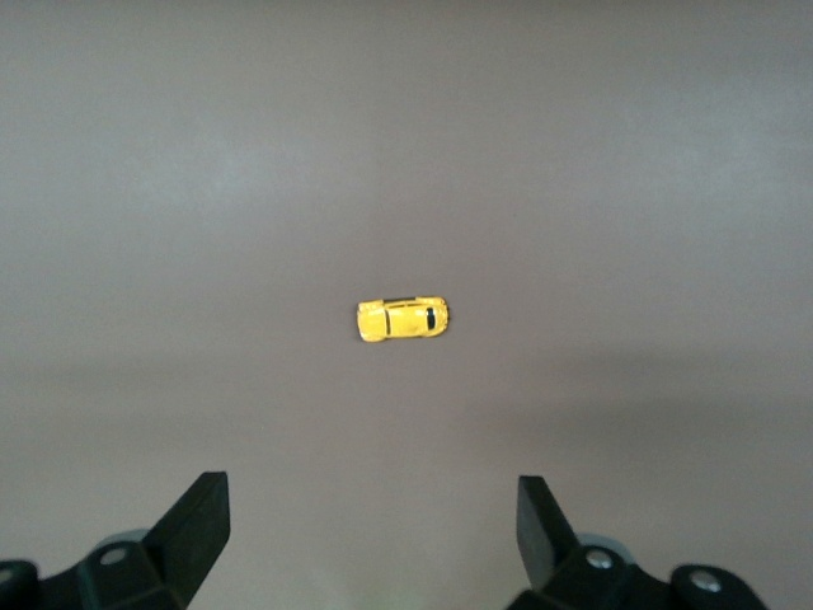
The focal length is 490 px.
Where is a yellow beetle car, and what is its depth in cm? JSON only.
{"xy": [413, 317], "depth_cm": 56.2}
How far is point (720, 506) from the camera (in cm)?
60.9
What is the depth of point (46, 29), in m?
0.565
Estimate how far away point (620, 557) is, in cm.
10.5
